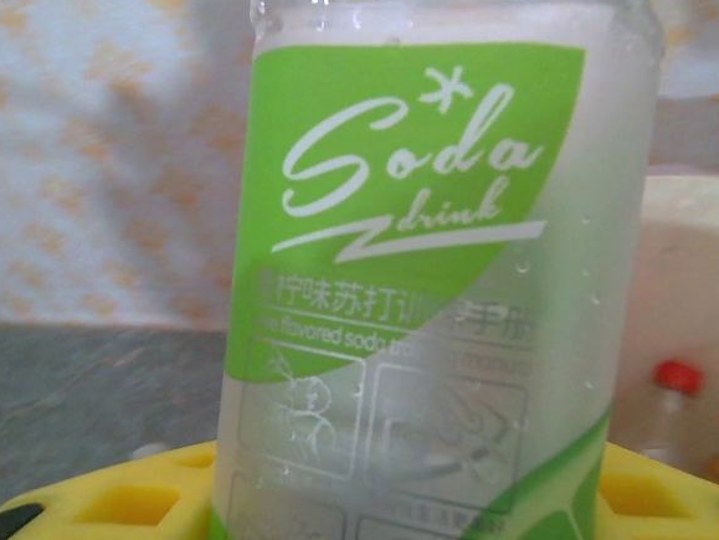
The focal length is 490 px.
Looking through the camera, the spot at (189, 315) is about 66.2 cm away.
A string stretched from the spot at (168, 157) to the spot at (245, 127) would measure 9.5 cm.
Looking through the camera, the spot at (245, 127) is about 43.6 cm away.
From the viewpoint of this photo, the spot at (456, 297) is 5.4 cm away.
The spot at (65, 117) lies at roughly 46.1 cm from the camera.
